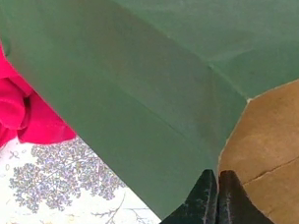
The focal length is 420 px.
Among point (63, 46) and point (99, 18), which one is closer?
point (99, 18)

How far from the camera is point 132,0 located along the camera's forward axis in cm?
15.8

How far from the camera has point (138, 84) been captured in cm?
16.4

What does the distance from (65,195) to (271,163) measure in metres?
0.346

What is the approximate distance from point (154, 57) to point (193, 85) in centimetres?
2.0

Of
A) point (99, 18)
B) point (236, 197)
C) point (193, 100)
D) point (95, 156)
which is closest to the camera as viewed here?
point (236, 197)

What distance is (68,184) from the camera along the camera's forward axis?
508mm

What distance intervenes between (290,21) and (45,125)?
328 millimetres

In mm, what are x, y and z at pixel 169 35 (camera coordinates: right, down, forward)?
(7, -25, 139)

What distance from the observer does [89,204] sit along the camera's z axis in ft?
1.659

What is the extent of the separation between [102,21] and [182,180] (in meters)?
0.069

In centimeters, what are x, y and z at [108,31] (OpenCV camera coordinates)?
(-1.5, -3.1, 16.9)

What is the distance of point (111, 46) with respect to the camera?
0.561ft

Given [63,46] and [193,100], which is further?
[63,46]

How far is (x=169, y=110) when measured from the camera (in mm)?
153

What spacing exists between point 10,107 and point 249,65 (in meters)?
0.326

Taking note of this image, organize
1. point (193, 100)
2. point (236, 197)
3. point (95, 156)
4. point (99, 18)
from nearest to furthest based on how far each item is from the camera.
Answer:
1. point (236, 197)
2. point (193, 100)
3. point (99, 18)
4. point (95, 156)

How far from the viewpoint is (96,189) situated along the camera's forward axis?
501mm

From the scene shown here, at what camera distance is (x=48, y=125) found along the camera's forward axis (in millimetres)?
437

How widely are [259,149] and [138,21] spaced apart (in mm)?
103

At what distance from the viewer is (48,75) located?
0.788 ft

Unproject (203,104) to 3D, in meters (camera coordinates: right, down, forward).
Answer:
(0.018, -0.002, 0.134)
